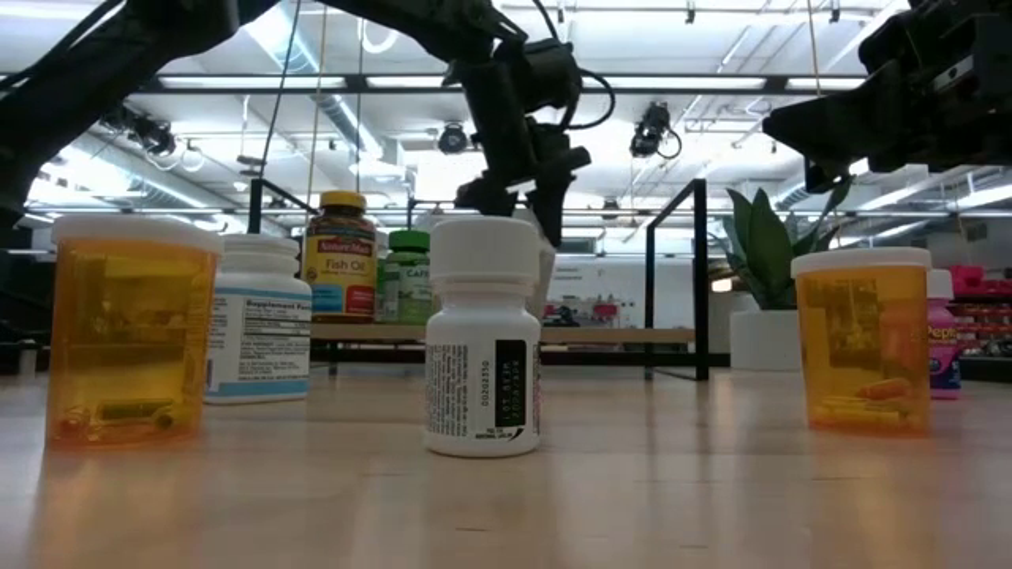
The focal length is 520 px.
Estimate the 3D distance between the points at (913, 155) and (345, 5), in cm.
51.3
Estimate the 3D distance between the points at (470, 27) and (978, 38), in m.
0.408
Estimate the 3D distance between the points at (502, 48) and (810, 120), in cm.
33.4
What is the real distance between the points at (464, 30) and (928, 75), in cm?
39.5
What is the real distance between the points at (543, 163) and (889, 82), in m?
0.278
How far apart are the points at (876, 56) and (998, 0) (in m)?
0.081
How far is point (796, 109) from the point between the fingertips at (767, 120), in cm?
2.0
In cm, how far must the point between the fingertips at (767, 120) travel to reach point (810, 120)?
2.8
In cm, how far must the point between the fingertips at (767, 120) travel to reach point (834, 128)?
4.4
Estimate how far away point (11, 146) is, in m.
0.390
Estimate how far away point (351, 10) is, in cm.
52.5
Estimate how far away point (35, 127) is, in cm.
39.7
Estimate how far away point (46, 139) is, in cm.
40.9
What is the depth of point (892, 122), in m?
0.344
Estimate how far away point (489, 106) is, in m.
0.551
